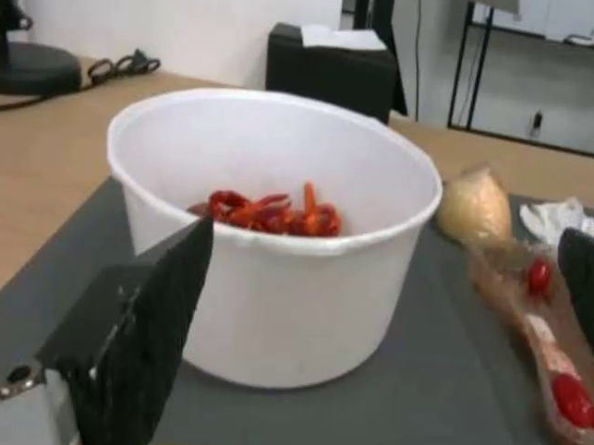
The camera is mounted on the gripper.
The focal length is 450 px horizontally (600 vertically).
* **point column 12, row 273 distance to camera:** 13.6 in.
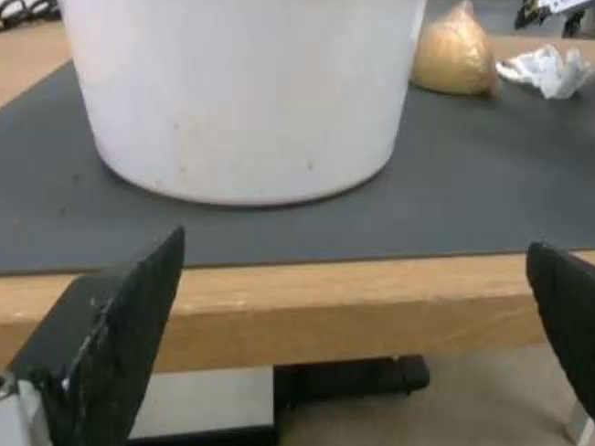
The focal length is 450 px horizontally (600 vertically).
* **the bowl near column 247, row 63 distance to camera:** 7.3 in.
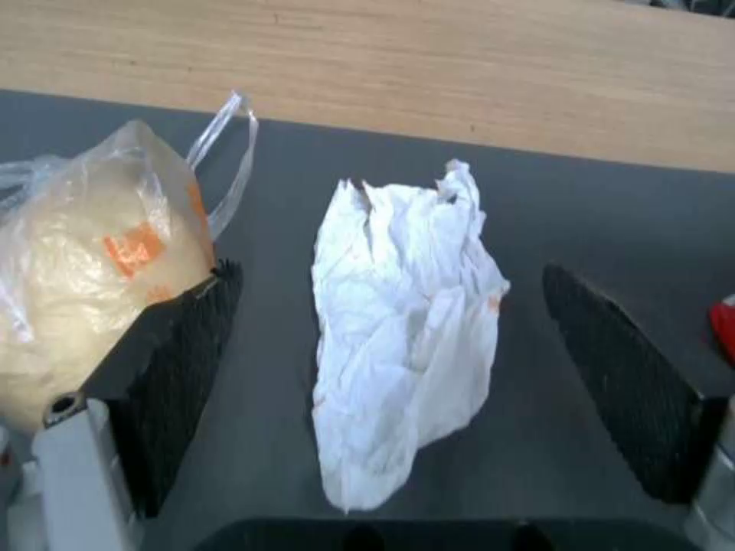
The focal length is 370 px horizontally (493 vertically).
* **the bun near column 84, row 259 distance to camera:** 4.4 in.
